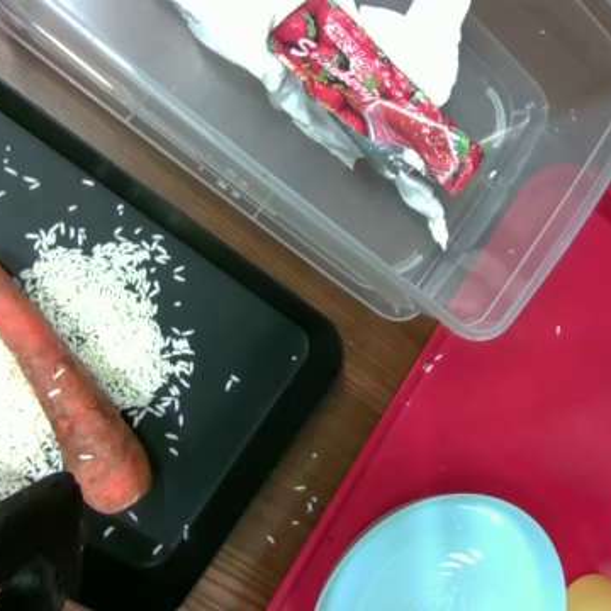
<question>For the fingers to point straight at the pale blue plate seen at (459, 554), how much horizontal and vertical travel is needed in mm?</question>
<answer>70 to the right / 241 down</answer>
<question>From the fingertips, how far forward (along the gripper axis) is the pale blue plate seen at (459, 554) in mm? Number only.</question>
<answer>189</answer>
